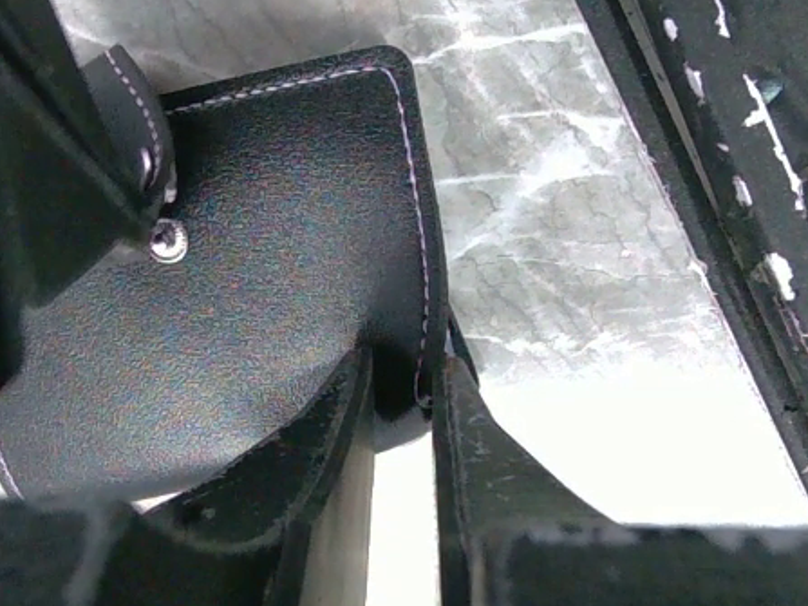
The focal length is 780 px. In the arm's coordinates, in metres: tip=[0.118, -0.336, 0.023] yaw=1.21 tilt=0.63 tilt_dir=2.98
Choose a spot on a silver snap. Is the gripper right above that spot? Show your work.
Silver snap: pixel (170, 237)
Going straight down, the gripper lands at: (424, 344)
Gap right in the image ≈ -0.043 m
Gap up in the image ≈ 0.026 m
Image right, in the arm's axes = (cos(yaw), sin(yaw)) = (cos(1.21), sin(1.21)) = (0.353, 0.936)
Image up, in the arm's axes = (-sin(yaw), cos(yaw)) = (-0.936, 0.353)
Move = gap right × image right + gap up × image up = -0.043 × (0.353, 0.936) + 0.026 × (-0.936, 0.353) = (-0.040, -0.031) m
New position = tip + move = (0.118, -0.336) + (-0.040, -0.031) = (0.078, -0.367) m
Length of the move = √((-0.040)² + (-0.031)²) = 0.051 m
Lined up (within 0.02 m)? 0.051 ≥ 0.02, so no
